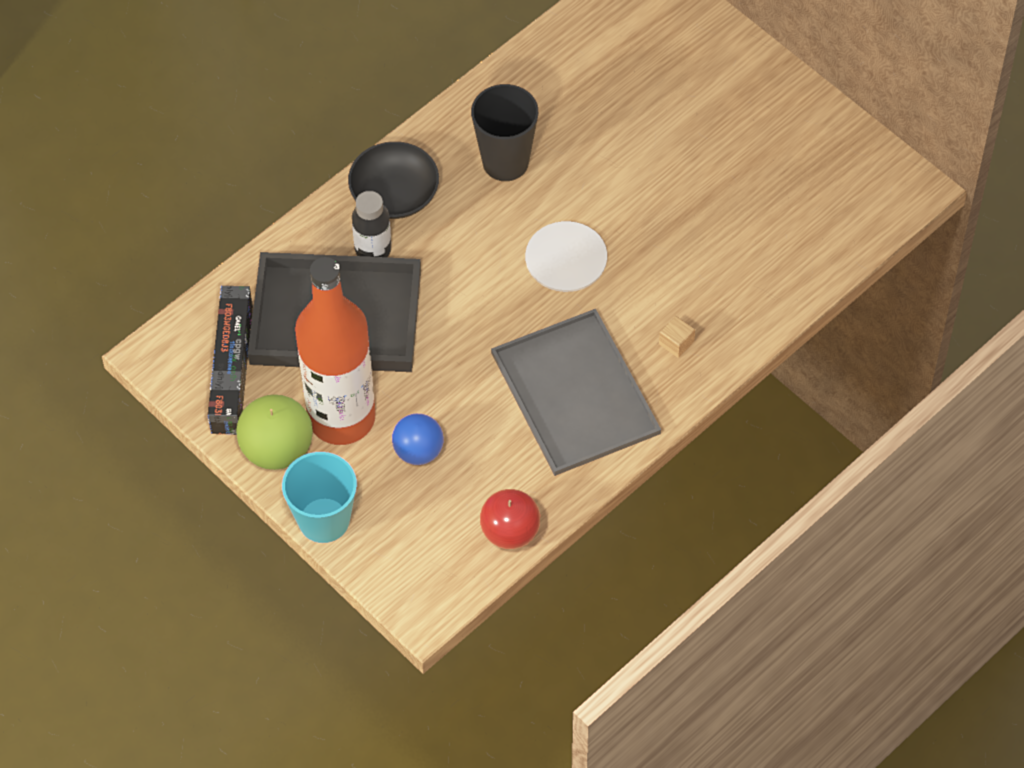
Question: Can you tell how far the spot at pixel 550,225 is from the camera, in feet? No need to be exact. Just the number.
Answer: 11

Question: Calculate the distance from the bowl @ 395,177 to the box @ 230,359. Report lengths in feet. No need to be exact. Just the number.
Answer: 1

Question: checking depth order, the spot at pixel 199,640 or the cup @ 320,495 nearer the camera?
Answer: cup @ 320,495

Question: How far off is the bowl @ 395,177 from whoever took this picture, in feet? No need to be exact. Just the number.
Answer: 11

Question: Checking: how far is the box @ 230,359 from my camera right now, in feet? No need to be exact. Just the number.
Answer: 11

Question: camera to the tray @ 575,392 distance pls
Report lengths in feet. No need to be exact. Just the number.
Answer: 11

